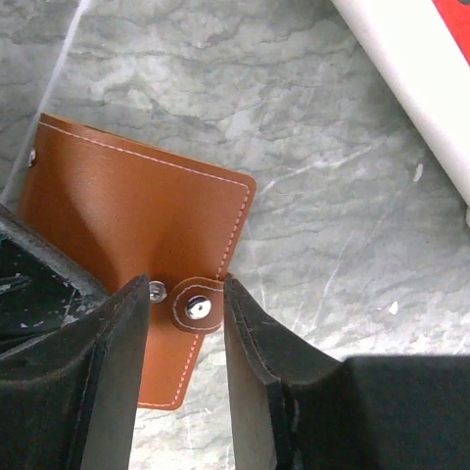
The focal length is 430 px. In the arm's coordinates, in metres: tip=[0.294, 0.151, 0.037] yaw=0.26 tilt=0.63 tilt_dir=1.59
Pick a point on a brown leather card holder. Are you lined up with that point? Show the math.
Brown leather card holder: pixel (139, 210)
Going straight down, the gripper lands at: (179, 273)
Error right in the image: about -0.014 m
Error up in the image: about 0.025 m
Image right, in the arm's axes = (cos(yaw), sin(yaw)) = (cos(0.26), sin(0.26)) = (0.966, 0.257)
Image up, in the arm's axes = (-sin(yaw), cos(yaw)) = (-0.257, 0.966)
Move = error right * image right + error up * image up = -0.014 * (0.966, 0.257) + 0.025 * (-0.257, 0.966) = (-0.020, 0.021) m
New position = tip + move = (0.294, 0.151) + (-0.020, 0.021) = (0.274, 0.172) m
Length of the move = sqrt((-0.020)^2 + 0.021^2) = 0.029 m
Lined up (within 0.02 m)? 0.029 >= 0.02, so no
